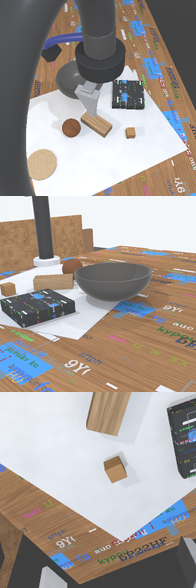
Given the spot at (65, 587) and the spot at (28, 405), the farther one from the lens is the spot at (65, 587).
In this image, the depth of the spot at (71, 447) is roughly 12.8 inches.
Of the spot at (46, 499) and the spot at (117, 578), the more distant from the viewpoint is the spot at (117, 578).
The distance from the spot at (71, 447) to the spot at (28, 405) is 3.1 inches.
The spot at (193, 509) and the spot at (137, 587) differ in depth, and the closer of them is the spot at (193, 509).
